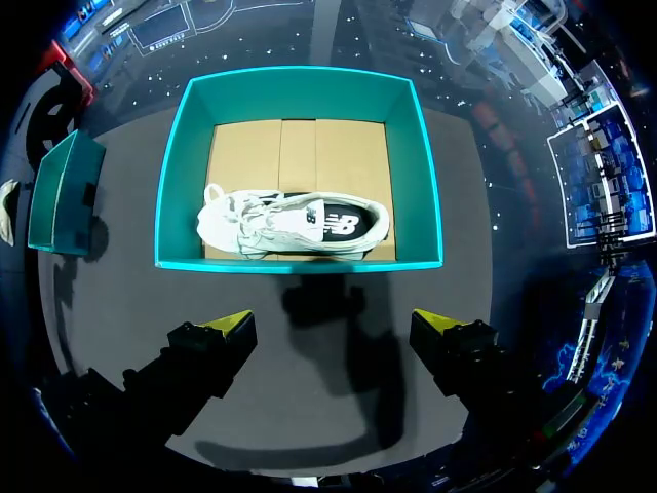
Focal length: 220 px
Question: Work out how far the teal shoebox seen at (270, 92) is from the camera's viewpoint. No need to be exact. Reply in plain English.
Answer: In this image, the depth of the teal shoebox seen at (270, 92) is roughly 30cm.

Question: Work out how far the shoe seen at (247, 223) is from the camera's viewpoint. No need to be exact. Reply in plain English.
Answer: In this image, the depth of the shoe seen at (247, 223) is roughly 27cm.

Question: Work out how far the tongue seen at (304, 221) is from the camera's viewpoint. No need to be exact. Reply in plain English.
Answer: In this image, the depth of the tongue seen at (304, 221) is roughly 27cm.

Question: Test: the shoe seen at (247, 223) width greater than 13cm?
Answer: no

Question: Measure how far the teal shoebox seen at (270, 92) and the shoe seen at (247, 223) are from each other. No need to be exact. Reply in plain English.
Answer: The distance separating the teal shoebox seen at (270, 92) and the shoe seen at (247, 223) is roughly 23cm.

